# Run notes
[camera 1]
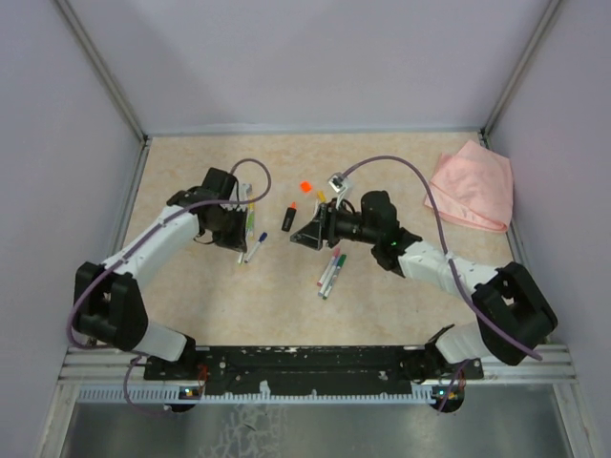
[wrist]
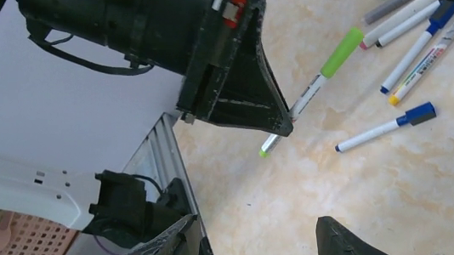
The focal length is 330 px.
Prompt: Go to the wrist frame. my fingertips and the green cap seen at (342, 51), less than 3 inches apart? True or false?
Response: false

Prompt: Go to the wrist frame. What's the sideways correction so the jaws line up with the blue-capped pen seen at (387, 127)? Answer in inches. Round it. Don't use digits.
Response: right five inches

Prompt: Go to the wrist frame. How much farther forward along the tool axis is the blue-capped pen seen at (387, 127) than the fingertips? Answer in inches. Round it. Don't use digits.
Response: seven inches

